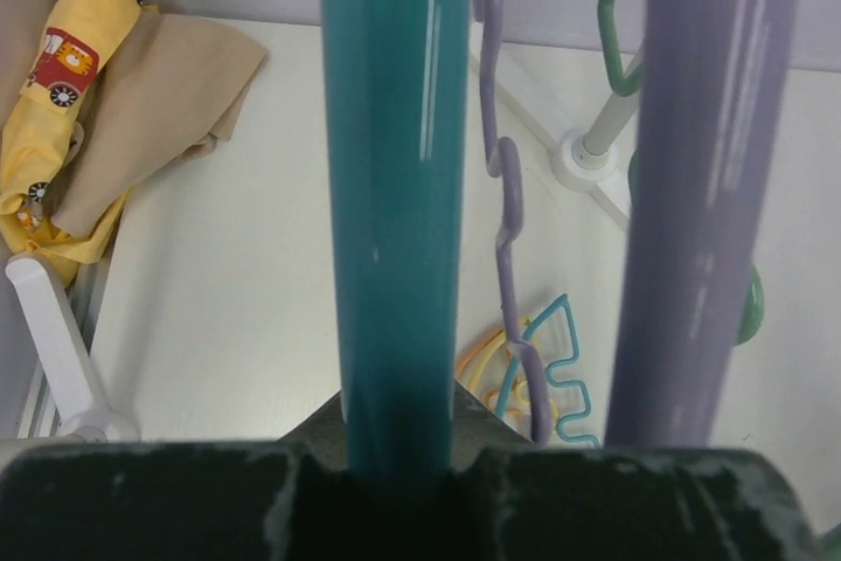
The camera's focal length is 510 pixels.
(1) Would you need to slide right to line up with the rack leg at x=55, y=339? (yes/no)
Solution: No
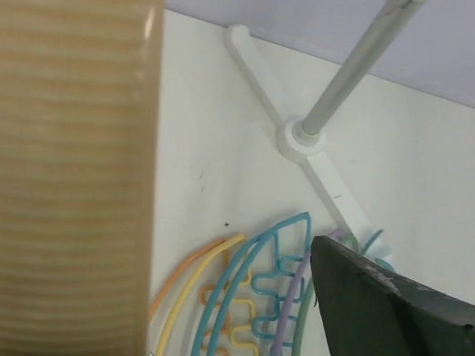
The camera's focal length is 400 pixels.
(2) Would you need to slide right to line up with the tan ribbed strip at x=59, y=186? (yes/no)
Solution: No
